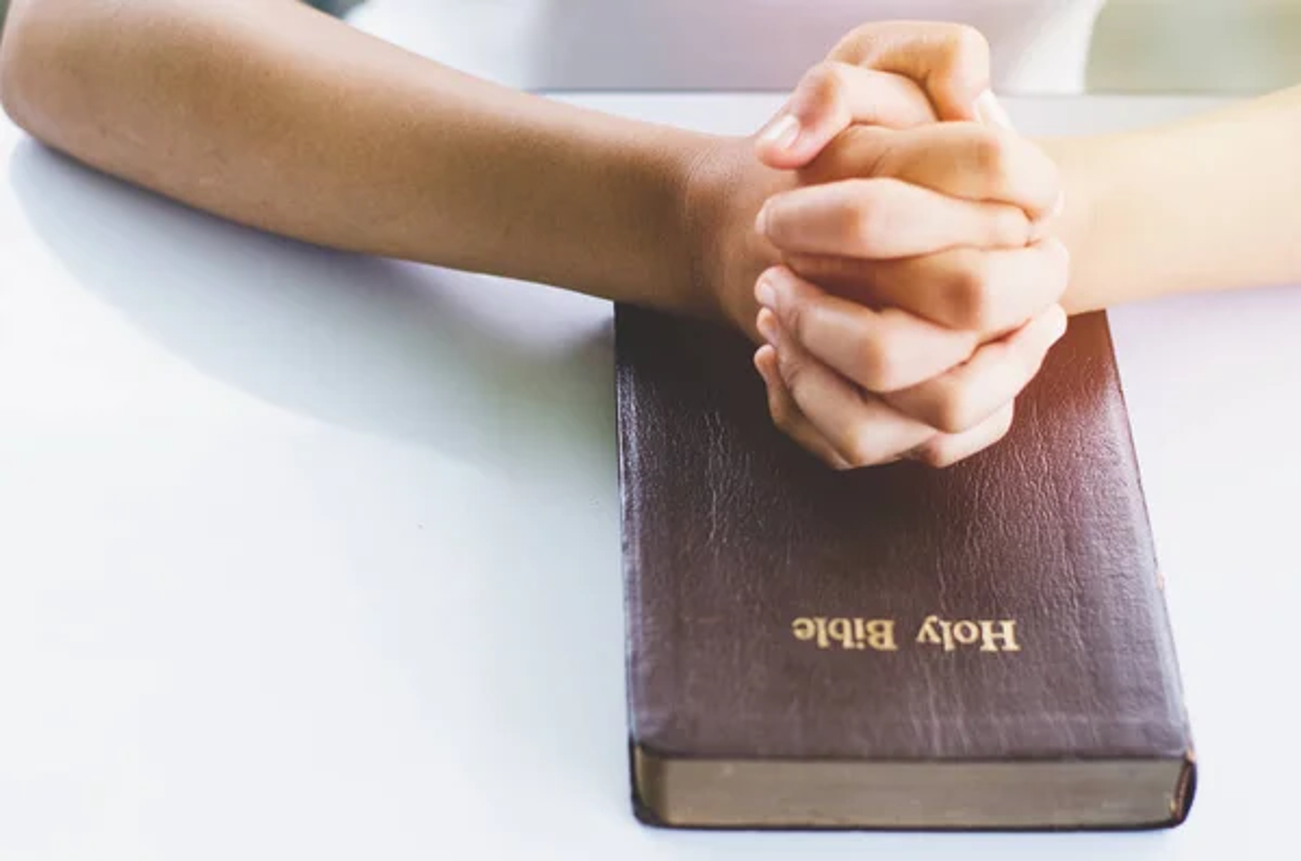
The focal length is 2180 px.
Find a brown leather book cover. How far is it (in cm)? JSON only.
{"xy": [890, 610], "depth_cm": 55.8}
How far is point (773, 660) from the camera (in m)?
0.55
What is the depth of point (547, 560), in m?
0.60
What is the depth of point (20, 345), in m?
0.65
